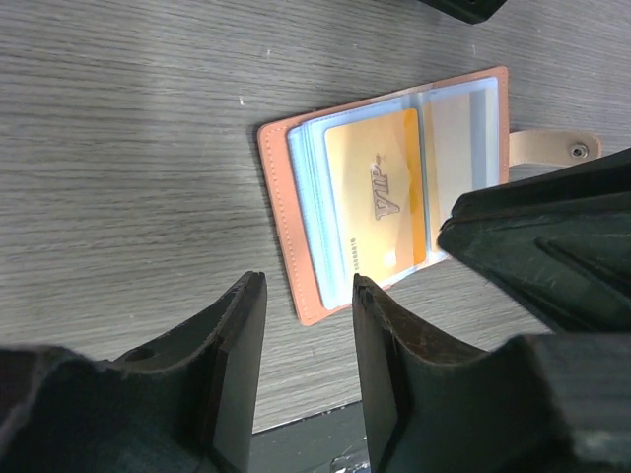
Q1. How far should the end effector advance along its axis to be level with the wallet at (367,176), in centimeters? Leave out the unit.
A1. 6.2

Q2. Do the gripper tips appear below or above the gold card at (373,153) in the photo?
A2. below

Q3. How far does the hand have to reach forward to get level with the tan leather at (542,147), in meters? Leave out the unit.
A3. 0.116

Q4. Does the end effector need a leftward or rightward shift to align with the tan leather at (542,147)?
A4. right

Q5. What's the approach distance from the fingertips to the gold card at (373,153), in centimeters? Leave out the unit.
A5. 7.0

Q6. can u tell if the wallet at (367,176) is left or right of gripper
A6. right

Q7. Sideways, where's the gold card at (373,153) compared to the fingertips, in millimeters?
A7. 31 right

